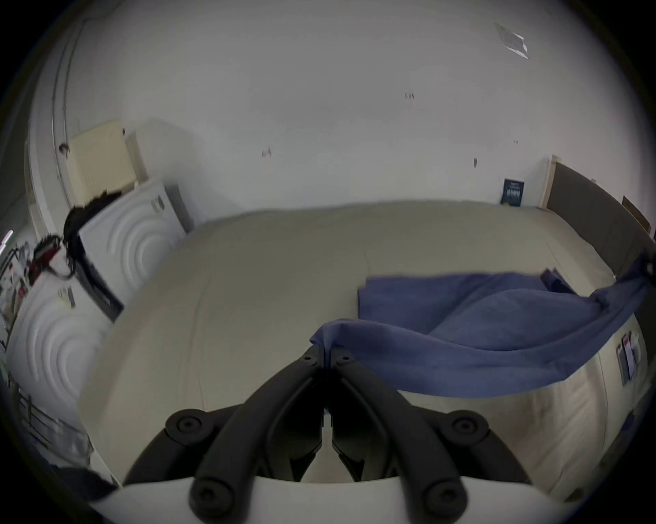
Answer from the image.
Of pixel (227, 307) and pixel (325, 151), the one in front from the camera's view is pixel (227, 307).
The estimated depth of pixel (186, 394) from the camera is 0.23 metres.
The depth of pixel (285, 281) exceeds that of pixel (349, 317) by 0.08 metres.
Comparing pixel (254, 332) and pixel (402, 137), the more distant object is pixel (402, 137).
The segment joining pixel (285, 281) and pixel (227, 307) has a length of 0.14 metres.
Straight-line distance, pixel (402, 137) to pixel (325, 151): 0.36 metres.
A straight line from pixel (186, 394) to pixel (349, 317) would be 0.33 metres long.
